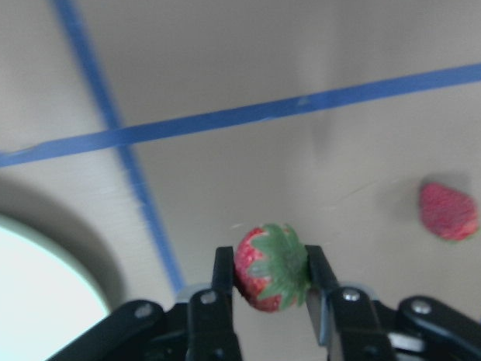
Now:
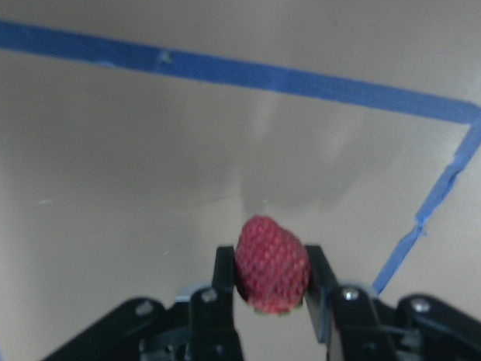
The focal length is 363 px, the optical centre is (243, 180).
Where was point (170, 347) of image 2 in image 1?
on the gripper
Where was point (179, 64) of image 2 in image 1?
[313, 102]
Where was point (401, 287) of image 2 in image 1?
out of view
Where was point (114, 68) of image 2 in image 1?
[272, 120]
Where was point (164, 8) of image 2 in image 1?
[298, 71]
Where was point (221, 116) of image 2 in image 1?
[348, 128]
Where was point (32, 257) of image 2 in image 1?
hidden
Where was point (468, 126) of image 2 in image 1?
out of view
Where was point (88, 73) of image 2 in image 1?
[256, 128]
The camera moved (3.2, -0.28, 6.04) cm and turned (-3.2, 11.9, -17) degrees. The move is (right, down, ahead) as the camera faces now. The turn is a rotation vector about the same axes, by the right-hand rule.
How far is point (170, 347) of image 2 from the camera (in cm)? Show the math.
Same point in image 1: it moves with the camera, so can't triangulate
Estimated depth ≈ 10.2 cm
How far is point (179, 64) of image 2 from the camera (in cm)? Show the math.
Same point in image 1: (313, 102)
Lens distortion: small
Without the rotation = (313, 102) rotated by (3.2, -11.9, 17) degrees = (261, 96)
Parallax in x = 261 − 179 = 82 px
Pixels from centre = 261 − 243 = 18 px
Depth = (focal length × move right − pixels from centre × move ahead) / parallax = (363 × 3.2 − 18 × 6.04) / 82 = (1161.6 − 108.72) / 82 = 1052.88 / 82 = 12.8 cm
